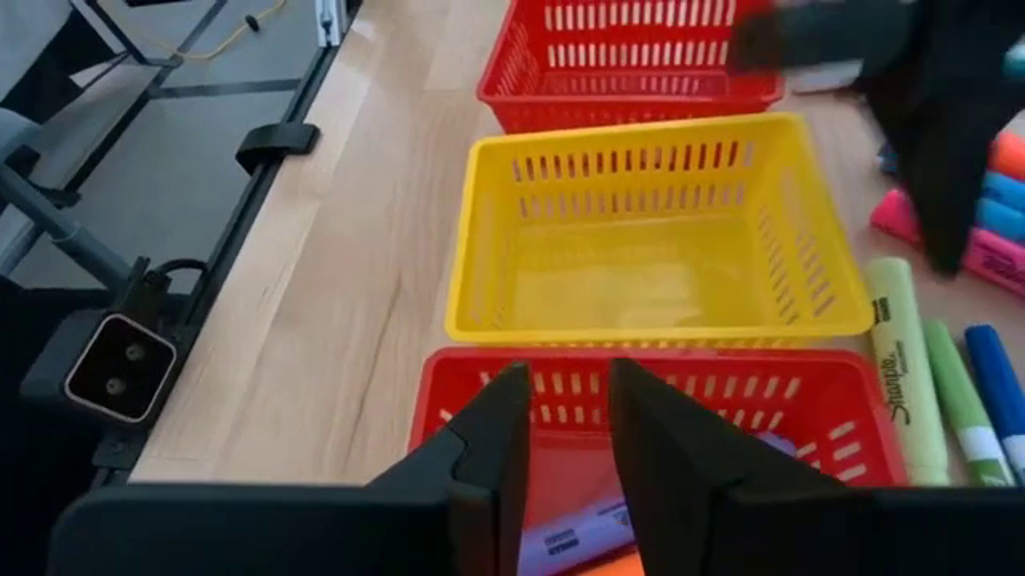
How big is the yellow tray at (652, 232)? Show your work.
Actual size ≈ 15.0 cm
Opposite edges: (458, 230), (843, 230)
Size in the image = 843 - 458 = 385 px
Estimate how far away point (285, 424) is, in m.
0.250
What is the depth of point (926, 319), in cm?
22.7
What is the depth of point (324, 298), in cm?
28.9
